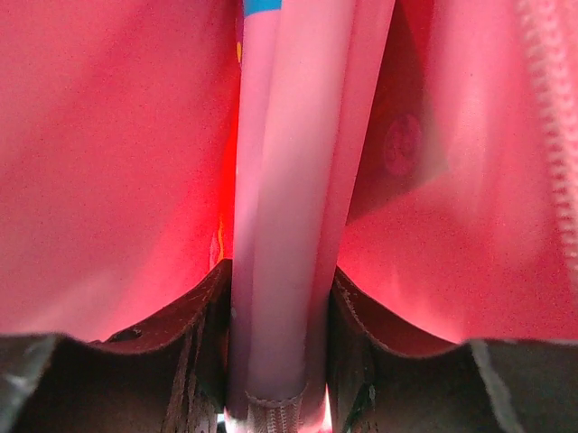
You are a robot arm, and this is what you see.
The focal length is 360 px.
[request] Is the spot at pixel (287, 64) at less than 50 mm from the camera?
[reply] no
[request] What's the distance to the pink pencil case at (289, 180) from the camera position, in mm? Answer in a sentence.
[reply] The pink pencil case at (289, 180) sits about 86 mm away.
[request] Can you tell me which is farther away, the spot at pixel (187, 390) or the spot at pixel (290, 302)? Answer in a sentence.
[reply] The more distant is the spot at pixel (290, 302).
[request] What distance separates the spot at pixel (302, 241) from the camera, in mm? Answer in a sentence.
[reply] The depth is 90 mm.
[request] How far does the pink pencil case at (289, 180) sit from the spot at pixel (300, 336), in mm? Tell me briefly.
[reply] Somewhere around 44 mm.
